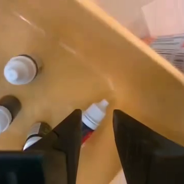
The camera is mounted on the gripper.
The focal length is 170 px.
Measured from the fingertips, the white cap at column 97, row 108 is 2.8 centimetres away.
